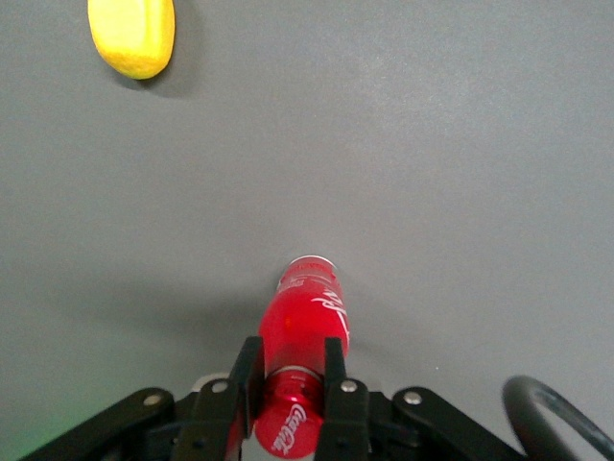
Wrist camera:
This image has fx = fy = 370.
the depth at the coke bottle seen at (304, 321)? about 7.1 inches
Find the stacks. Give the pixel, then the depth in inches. not in the image
